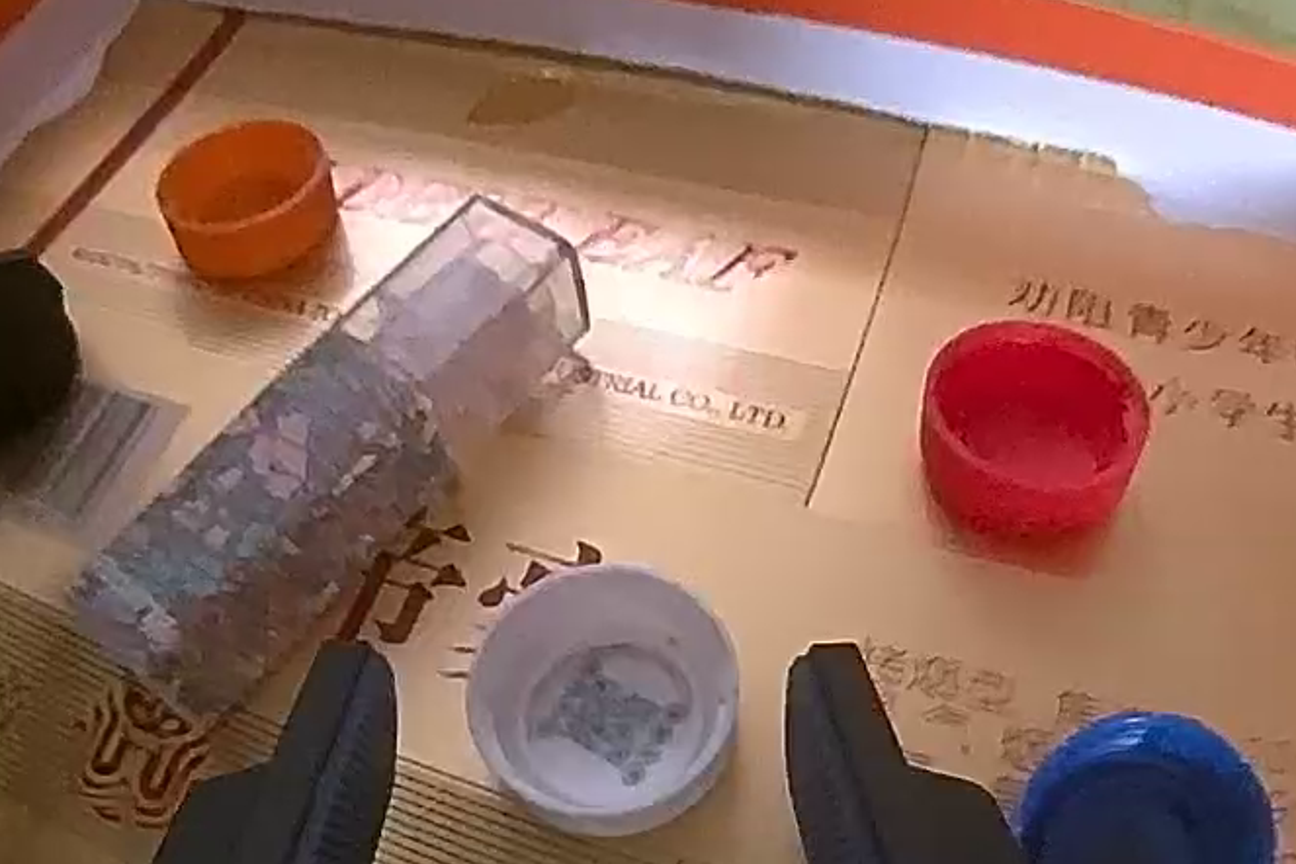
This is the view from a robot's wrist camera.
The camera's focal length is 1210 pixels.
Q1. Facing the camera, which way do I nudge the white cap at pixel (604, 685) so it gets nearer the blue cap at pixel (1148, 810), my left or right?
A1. left

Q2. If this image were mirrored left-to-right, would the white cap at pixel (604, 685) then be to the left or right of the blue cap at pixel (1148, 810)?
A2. right

